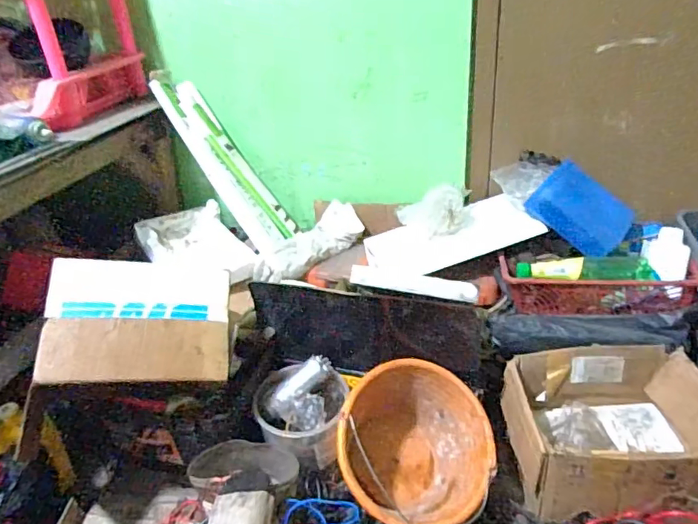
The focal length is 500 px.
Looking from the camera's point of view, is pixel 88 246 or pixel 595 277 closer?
pixel 595 277

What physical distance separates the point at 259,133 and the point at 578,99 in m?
0.672

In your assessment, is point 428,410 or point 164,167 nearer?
point 428,410

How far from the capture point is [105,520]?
89.8 centimetres

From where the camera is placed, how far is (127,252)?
1132mm

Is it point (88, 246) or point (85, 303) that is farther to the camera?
point (88, 246)

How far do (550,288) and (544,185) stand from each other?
0.199 m

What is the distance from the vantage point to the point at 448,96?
3.263 feet

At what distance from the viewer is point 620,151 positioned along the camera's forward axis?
999 millimetres

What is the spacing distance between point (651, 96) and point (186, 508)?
1.137 metres

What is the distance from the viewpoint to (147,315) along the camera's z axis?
77.4 centimetres

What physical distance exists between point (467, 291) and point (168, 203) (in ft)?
2.592

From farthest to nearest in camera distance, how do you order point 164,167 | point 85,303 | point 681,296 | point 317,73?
point 164,167 > point 317,73 > point 681,296 > point 85,303

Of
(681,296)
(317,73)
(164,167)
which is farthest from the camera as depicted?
(164,167)

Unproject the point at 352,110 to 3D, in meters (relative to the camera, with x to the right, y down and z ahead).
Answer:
(0.007, -0.326, 1.058)

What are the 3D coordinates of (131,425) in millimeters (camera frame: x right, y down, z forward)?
(-401, 300, 933)

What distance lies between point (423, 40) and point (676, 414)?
0.802 meters

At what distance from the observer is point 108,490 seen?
91.5 cm

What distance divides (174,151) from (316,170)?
0.355 meters

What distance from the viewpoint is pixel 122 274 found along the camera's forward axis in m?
0.857

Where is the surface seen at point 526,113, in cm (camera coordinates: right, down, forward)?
(36.5, -30.8, 101.7)

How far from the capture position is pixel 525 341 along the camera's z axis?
90.8cm

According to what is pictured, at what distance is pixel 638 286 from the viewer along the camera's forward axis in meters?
0.893
